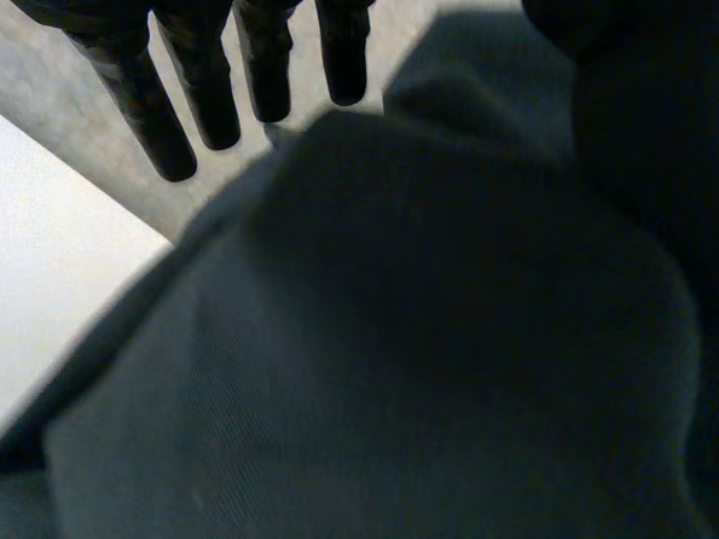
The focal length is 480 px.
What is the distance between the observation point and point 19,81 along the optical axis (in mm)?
443

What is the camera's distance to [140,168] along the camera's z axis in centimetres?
48.3

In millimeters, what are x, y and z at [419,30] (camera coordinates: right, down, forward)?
(60, -239, 475)

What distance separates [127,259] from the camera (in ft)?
1.374

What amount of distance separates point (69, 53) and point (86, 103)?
0.044 meters

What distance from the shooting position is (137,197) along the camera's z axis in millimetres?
492

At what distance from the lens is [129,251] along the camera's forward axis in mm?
430

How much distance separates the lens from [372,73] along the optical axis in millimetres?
483

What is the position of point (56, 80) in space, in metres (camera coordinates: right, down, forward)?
(-0.287, -0.179, 0.446)

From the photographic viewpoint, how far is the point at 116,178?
1.585 ft

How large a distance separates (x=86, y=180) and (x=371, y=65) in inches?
12.05

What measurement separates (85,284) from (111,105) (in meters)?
0.204

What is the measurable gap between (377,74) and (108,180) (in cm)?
29.6

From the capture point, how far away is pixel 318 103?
0.486 meters

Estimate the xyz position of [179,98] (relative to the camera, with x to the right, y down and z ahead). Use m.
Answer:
(-0.177, -0.168, 0.465)

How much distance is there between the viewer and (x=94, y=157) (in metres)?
0.474

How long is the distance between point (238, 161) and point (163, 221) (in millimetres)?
104
